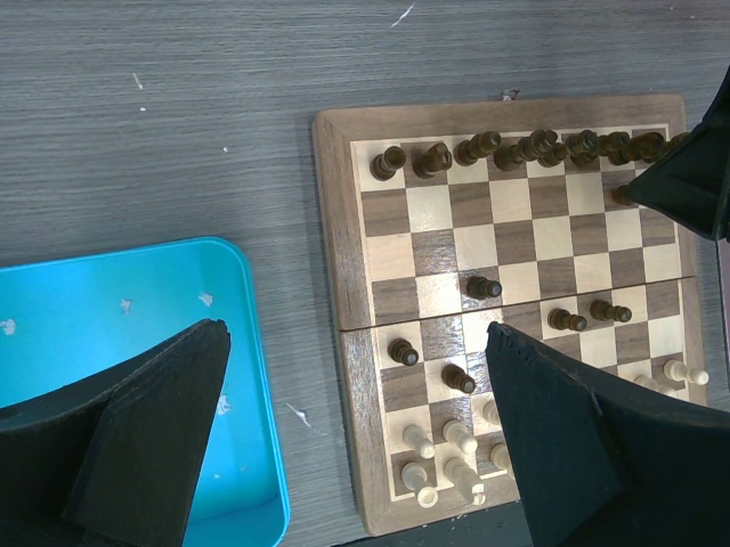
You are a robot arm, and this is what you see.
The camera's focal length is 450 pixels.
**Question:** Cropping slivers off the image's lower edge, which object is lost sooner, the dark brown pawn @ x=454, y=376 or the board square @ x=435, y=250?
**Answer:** The dark brown pawn.

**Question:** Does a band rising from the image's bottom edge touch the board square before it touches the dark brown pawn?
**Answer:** No.

